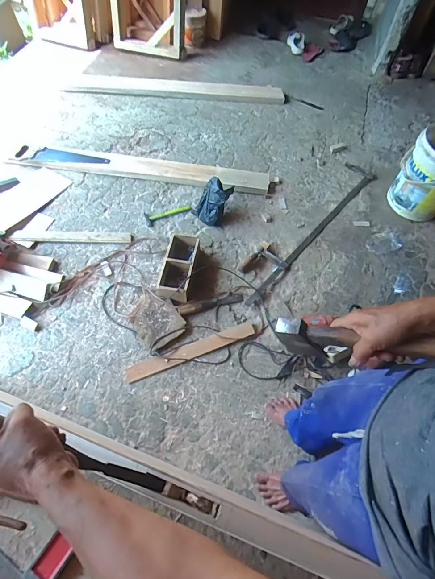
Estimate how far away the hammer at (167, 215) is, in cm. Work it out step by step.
Opposite edges: (145, 217), (192, 209)
Actual span across the view ≈ 24.0 cm
Span in the image = √((192 − 145)² + (217 − 209)²) = 48 px
Focal length ≈ 340 px
Distance = focal length × actual span ÷ span in the image = 340 × 24.0 ÷ 48 = 170.0 cm
